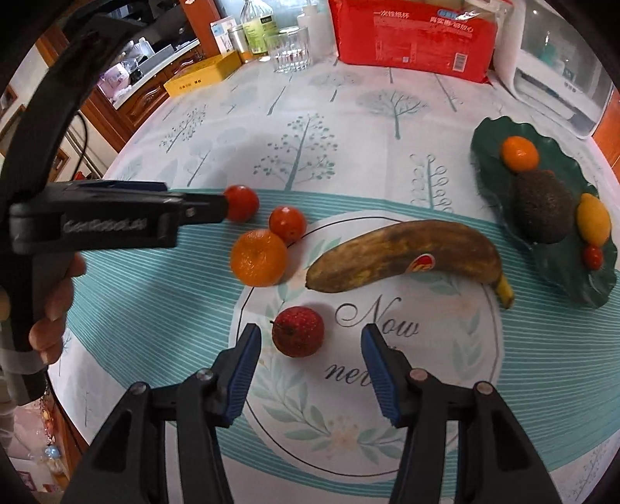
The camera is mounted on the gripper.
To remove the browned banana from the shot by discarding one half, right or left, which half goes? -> right
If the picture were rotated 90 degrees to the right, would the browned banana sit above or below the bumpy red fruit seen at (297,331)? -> below
